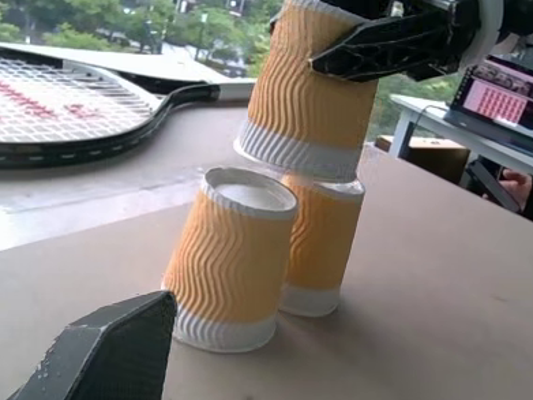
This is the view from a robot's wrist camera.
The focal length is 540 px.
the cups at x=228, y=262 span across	0.059 m
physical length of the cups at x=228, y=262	0.100 m
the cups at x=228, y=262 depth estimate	0.274 m
